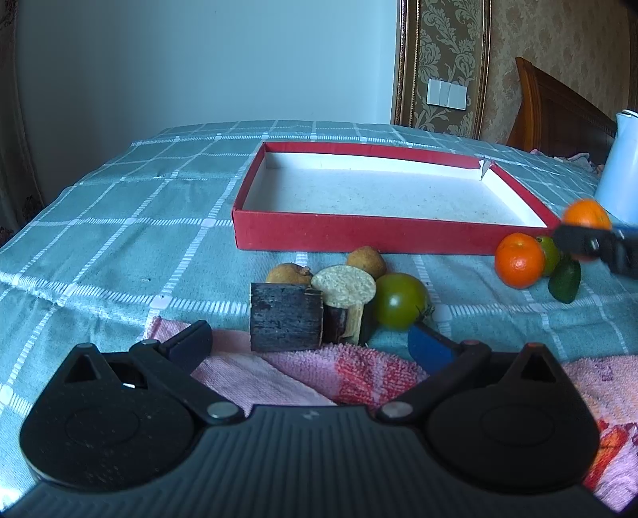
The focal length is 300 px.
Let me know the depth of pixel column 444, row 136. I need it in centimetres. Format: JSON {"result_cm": 64}
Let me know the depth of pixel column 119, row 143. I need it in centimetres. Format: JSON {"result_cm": 75}
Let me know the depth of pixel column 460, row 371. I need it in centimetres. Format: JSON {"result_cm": 7}
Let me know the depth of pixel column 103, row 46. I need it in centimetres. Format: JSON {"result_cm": 56}
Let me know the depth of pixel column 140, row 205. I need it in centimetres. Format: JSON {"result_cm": 29}
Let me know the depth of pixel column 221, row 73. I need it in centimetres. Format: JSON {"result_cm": 73}
